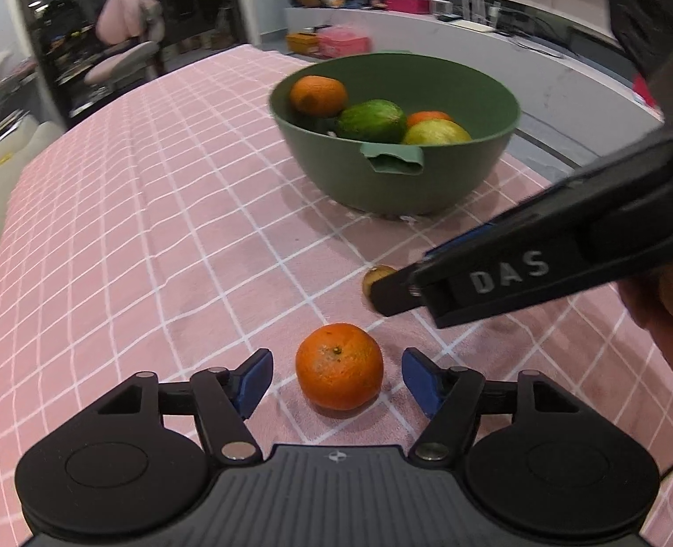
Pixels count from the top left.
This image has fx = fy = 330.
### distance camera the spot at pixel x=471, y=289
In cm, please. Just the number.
9.6

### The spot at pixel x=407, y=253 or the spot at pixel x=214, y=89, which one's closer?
spot at pixel x=407, y=253

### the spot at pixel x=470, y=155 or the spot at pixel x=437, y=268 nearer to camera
spot at pixel x=437, y=268

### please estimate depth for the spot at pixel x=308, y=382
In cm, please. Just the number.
14.6

